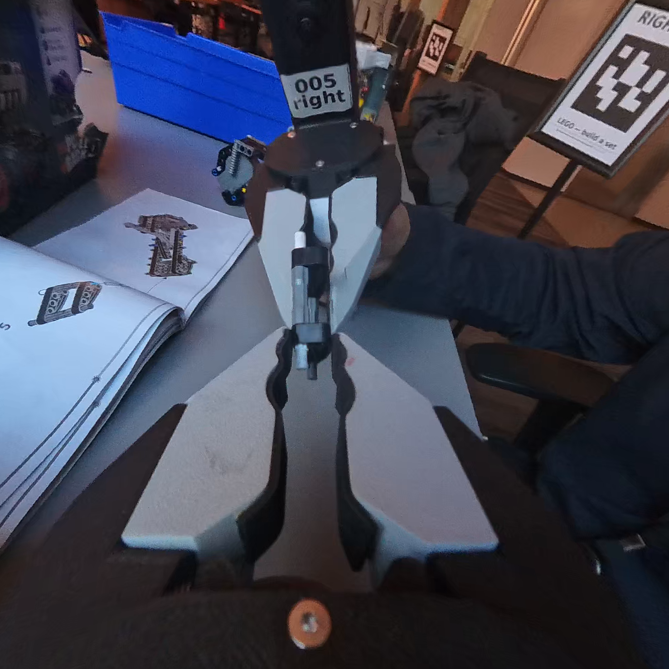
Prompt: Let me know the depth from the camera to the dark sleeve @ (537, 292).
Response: 15.2 in.

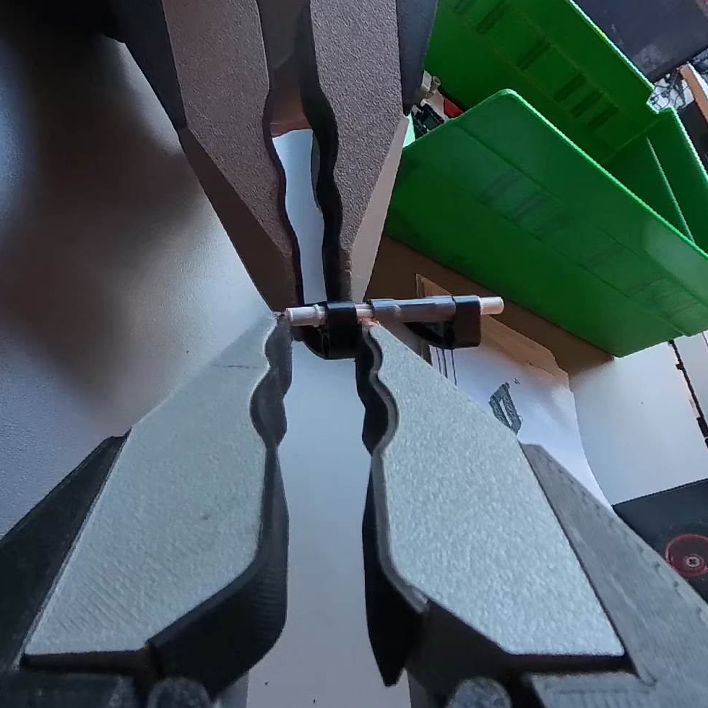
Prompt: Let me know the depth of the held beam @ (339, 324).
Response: 5.9 in.

